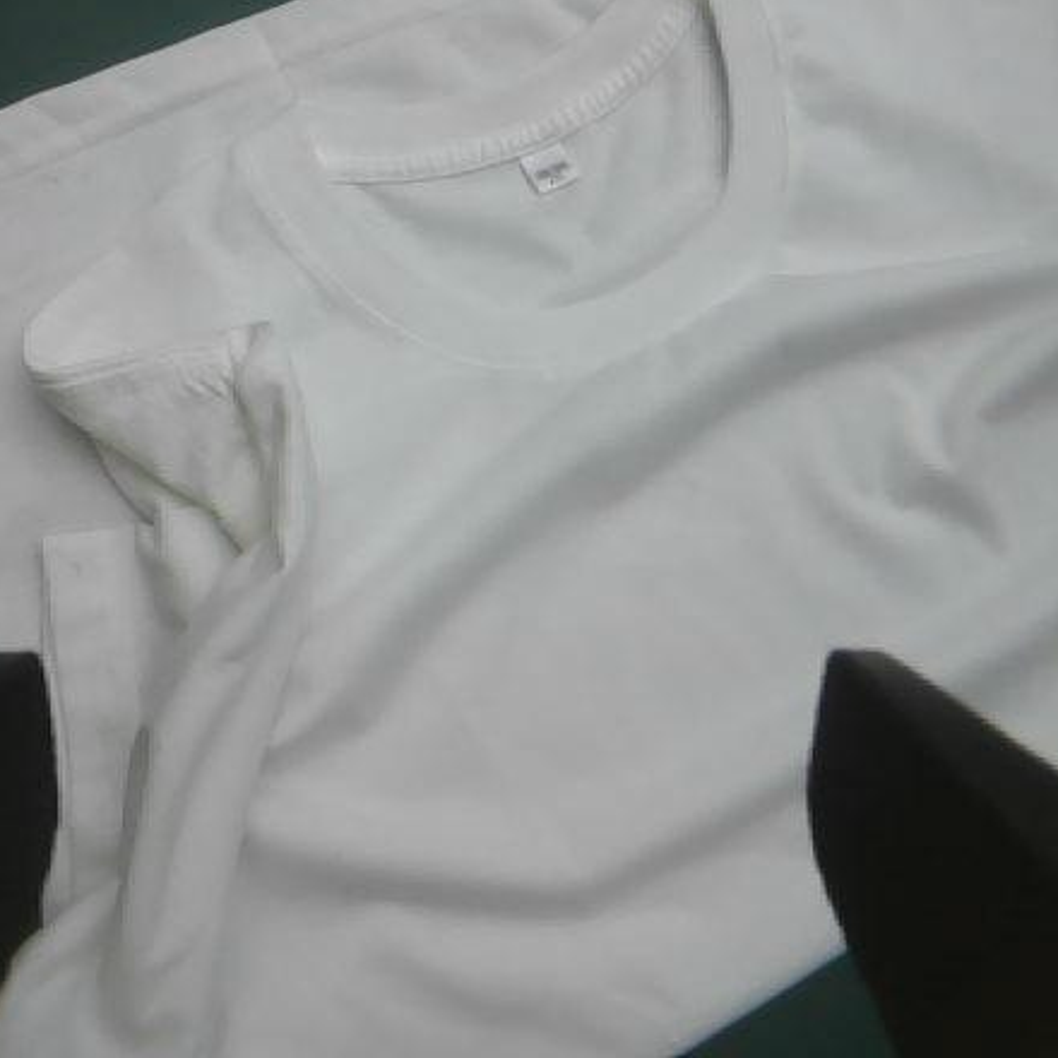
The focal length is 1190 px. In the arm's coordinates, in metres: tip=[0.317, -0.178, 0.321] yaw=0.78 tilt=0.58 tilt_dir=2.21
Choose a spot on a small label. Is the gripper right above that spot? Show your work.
Small label: pixel (556, 167)
Spot straight below the gripper: (367, 696)
Gap right in the picture ≈ 0.065 m
Gap up in the picture ≈ 0.168 m
Picture right, in the arm's axes = (cos(yaw), sin(yaw)) = (cos(0.78), sin(0.78)) = (0.711, 0.703)
Picture up, in the arm's axes = (-sin(yaw), cos(yaw)) = (-0.703, 0.711)
Move = gap right * picture right + gap up * picture up = 0.065 * (0.711, 0.703) + 0.168 * (-0.703, 0.711) = (-0.072, 0.165) m
Target = tip + move = (0.317, -0.178) + (-0.072, 0.165) = (0.245, -0.013) m
Length of the move = sqrt((-0.072)^2 + 0.165^2) = 0.180 m
Lined up (within 0.02 m)? 0.180 >= 0.02, so no
